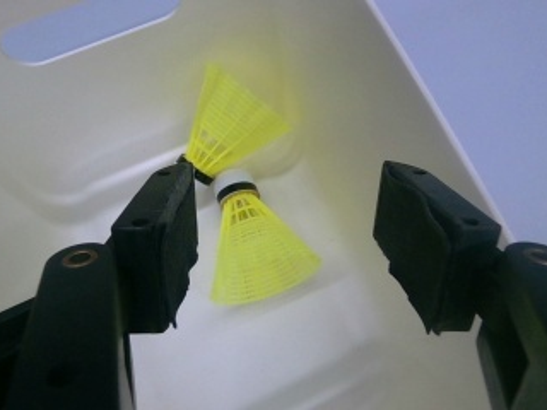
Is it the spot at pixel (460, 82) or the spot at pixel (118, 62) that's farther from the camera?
the spot at pixel (460, 82)
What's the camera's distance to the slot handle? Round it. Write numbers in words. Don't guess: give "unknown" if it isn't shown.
seventeen centimetres
